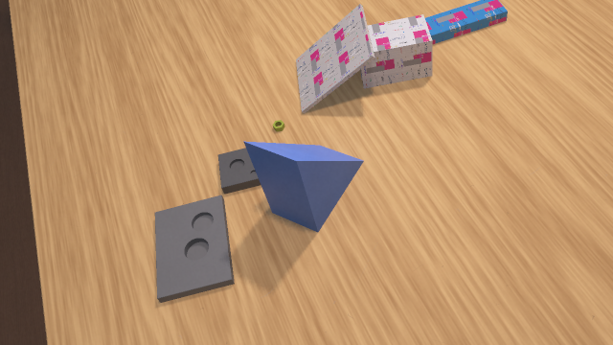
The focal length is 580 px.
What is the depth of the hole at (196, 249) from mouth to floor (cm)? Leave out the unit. 1.1
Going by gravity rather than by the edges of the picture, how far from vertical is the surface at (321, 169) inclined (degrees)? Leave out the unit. 0
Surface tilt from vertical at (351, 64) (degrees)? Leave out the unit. 54
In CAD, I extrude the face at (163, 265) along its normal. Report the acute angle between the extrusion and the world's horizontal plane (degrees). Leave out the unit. 90
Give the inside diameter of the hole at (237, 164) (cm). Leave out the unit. 2.3
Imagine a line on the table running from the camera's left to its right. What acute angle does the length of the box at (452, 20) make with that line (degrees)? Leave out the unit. 15
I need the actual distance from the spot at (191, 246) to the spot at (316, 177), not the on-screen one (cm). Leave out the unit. 21.2
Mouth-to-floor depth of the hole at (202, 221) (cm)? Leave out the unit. 0.8
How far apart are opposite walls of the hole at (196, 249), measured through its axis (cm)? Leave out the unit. 3.4
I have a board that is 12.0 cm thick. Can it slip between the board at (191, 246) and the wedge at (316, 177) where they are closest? No.
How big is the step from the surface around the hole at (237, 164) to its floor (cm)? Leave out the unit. 0.5
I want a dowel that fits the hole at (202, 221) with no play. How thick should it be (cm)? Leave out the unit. 3.1
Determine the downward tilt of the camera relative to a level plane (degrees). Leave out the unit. 51
